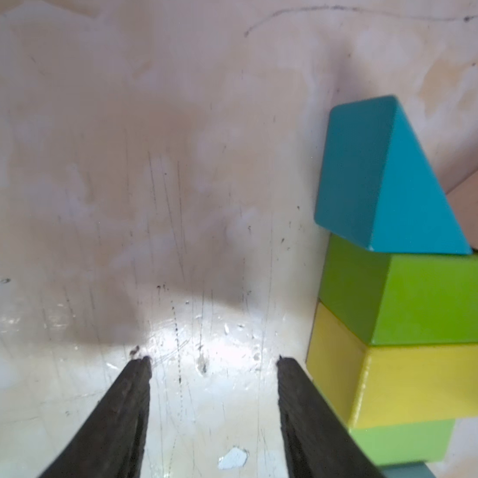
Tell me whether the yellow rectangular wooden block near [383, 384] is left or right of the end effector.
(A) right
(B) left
A
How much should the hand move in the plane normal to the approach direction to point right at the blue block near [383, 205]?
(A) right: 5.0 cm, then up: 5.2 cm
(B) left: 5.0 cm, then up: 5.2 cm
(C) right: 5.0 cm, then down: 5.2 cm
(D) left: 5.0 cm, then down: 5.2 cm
A
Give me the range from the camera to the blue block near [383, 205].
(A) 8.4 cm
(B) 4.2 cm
A
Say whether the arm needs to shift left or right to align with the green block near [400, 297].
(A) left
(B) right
B
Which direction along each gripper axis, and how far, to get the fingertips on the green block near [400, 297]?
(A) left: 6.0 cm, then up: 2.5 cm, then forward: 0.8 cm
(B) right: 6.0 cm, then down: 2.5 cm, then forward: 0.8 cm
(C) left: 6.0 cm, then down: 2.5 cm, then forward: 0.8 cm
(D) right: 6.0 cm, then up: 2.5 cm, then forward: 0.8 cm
D
